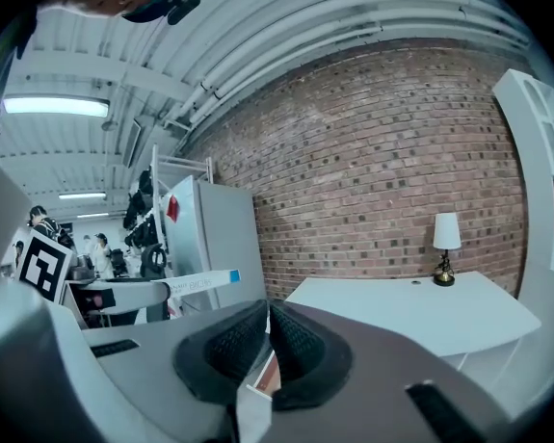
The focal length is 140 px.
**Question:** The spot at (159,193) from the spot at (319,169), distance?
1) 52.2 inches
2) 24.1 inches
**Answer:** 1) 52.2 inches

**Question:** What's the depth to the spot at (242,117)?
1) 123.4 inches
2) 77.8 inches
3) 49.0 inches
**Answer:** 3) 49.0 inches

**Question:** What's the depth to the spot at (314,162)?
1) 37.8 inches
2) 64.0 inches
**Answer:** 1) 37.8 inches

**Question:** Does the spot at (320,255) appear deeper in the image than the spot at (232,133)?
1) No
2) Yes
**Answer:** 1) No

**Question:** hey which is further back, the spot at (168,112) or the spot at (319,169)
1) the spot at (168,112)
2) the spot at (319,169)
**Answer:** 1) the spot at (168,112)

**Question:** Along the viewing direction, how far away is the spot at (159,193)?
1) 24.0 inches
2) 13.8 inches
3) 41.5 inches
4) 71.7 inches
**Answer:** 3) 41.5 inches

